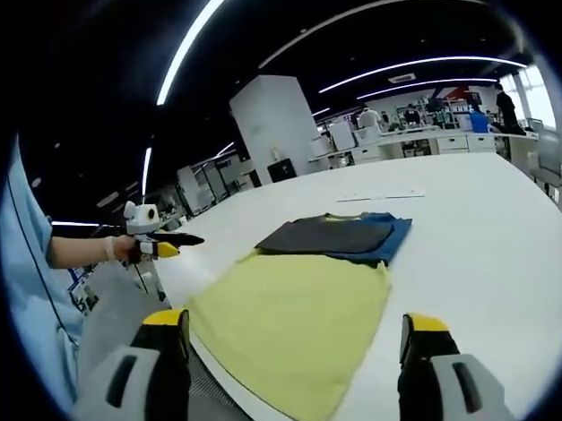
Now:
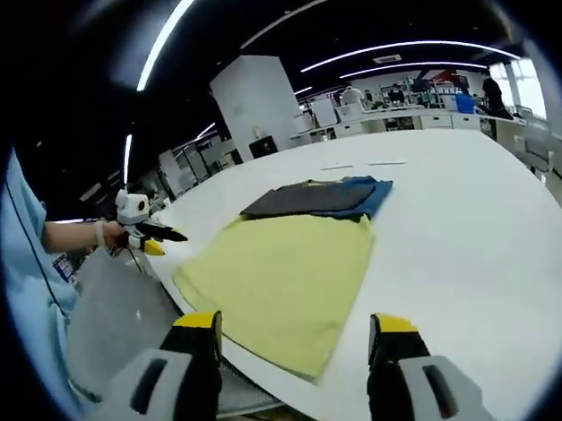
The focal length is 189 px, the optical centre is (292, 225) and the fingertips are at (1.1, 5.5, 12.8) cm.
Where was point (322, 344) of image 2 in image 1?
[328, 398]
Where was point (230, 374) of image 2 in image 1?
[240, 416]
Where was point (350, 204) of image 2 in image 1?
[367, 247]
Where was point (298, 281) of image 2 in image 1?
[310, 330]
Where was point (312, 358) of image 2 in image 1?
[319, 412]
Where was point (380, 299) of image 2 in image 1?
[390, 354]
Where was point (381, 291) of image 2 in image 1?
[394, 344]
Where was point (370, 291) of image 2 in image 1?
[382, 345]
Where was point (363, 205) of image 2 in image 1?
[381, 249]
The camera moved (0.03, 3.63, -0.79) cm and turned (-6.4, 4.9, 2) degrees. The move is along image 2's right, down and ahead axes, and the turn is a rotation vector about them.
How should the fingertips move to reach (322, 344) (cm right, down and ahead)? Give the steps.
Match in image 1: (328, 398)
Lens distortion: too large to triangulate
Depth by eye ≈ 15.1 cm
Right of the camera ≈ 2.8 cm
Down from the camera ≈ 11.1 cm
From the fingertips = (right, down, depth) − fingertips = (2.8, 11.1, 15.1) − (1.1, 5.5, 12.8) = (1.7, 5.6, 2.3) cm
Would closing now pinch that exact spot? no
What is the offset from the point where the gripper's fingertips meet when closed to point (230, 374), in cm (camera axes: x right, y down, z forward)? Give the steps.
Match in image 1: (240, 416)
Lens distortion: too large to triangulate
Depth by eye ≈ 14.2 cm
Right of the camera ≈ -6.3 cm
Down from the camera ≈ 15.4 cm
From the fingertips = (right, down, depth) − fingertips = (-6.3, 15.4, 14.2) − (1.1, 5.5, 12.8) = (-7.4, 9.9, 1.4) cm
Would closing now pinch that exact spot? no
